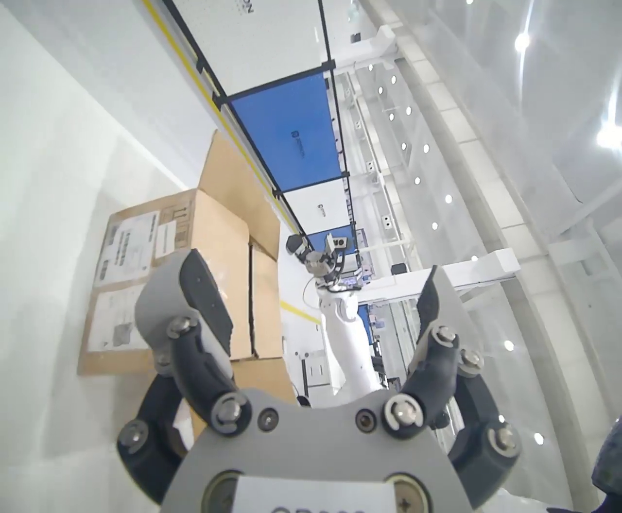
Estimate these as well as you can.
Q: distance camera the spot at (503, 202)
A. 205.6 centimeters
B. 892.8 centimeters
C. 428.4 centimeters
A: C. 428.4 centimeters
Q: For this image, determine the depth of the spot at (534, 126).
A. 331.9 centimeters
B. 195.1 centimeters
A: A. 331.9 centimeters
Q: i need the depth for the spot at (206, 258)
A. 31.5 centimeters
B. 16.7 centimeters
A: A. 31.5 centimeters
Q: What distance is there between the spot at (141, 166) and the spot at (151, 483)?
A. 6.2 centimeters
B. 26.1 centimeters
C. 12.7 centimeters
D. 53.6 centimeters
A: D. 53.6 centimeters
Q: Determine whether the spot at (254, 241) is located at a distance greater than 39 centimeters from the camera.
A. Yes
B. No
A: A. Yes
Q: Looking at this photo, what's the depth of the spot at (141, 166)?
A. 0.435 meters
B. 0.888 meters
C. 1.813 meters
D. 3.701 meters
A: A. 0.435 meters
